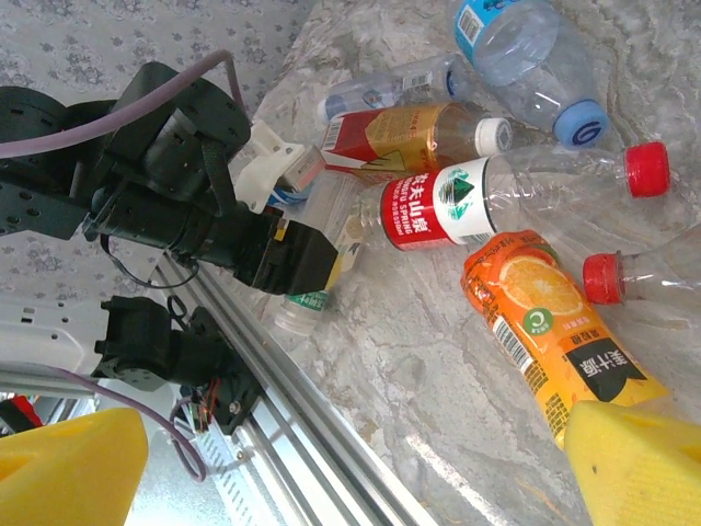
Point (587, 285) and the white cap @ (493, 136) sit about 5.4 in from each other.
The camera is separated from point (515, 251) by 10.4 in.
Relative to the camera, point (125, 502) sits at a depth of 3.4 in.
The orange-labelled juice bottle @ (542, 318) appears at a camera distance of 9.5 in.
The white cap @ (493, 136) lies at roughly 12.7 in from the camera.
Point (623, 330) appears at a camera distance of 10.4 in.
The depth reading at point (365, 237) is 15.0 in.
